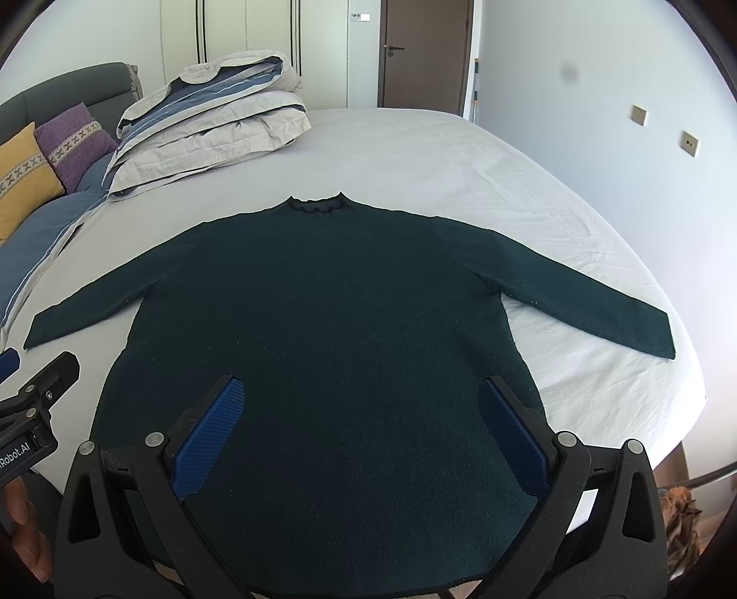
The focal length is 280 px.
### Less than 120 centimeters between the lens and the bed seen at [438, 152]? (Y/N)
Y

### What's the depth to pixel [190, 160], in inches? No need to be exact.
25 inches

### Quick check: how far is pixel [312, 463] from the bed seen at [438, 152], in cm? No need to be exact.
81 centimeters

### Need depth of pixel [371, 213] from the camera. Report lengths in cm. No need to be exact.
47 centimeters

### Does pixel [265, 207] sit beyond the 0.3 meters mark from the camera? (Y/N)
Y

